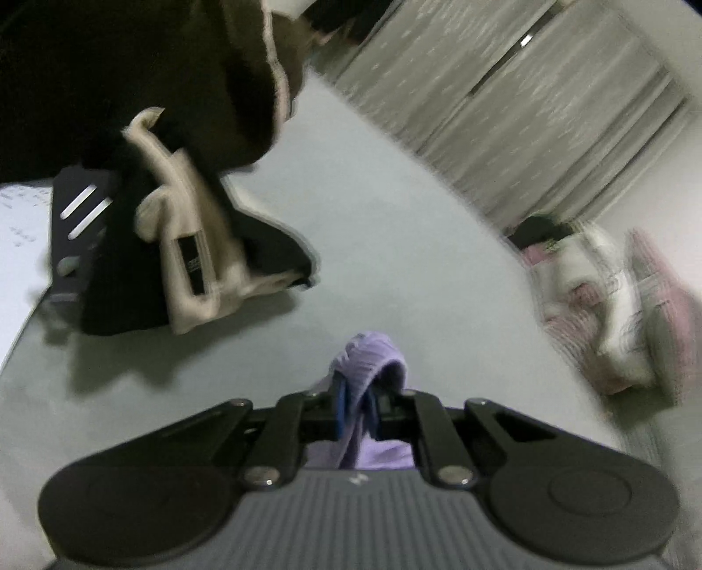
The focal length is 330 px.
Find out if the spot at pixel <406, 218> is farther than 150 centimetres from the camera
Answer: nope
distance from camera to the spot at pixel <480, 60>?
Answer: approximately 173.1 centimetres
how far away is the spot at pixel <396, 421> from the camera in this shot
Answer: approximately 9.7 centimetres
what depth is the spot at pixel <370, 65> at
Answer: approximately 192.2 centimetres
